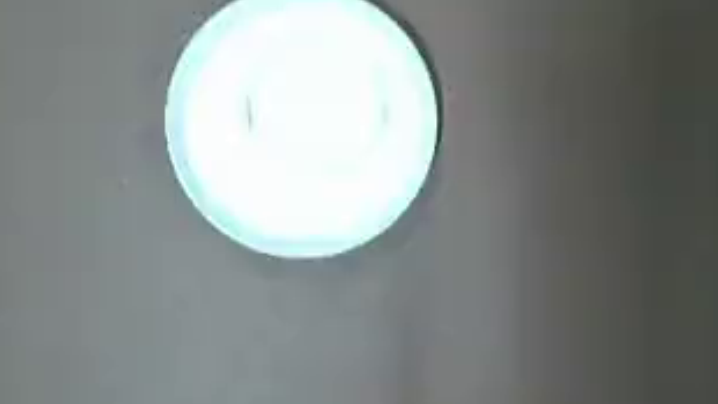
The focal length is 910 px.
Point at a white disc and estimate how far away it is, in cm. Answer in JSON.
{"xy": [300, 114], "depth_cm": 62.9}
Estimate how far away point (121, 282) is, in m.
0.649
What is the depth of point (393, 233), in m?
0.638
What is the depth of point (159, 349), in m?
0.655
